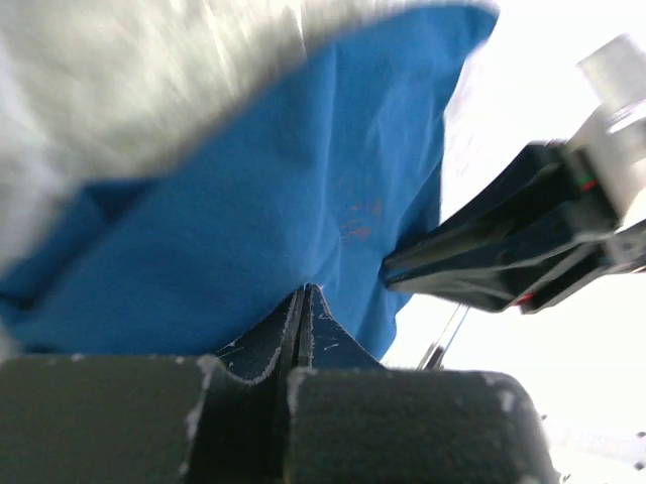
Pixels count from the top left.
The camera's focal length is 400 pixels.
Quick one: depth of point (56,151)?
Roughly 0.100 meters
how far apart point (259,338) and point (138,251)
Roughly 0.054 meters
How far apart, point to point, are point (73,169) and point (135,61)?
Roughly 0.035 meters
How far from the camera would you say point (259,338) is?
Roughly 0.091 meters
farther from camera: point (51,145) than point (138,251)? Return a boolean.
False
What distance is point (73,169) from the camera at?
Roughly 0.104 meters
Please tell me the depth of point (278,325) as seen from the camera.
Roughly 0.099 meters
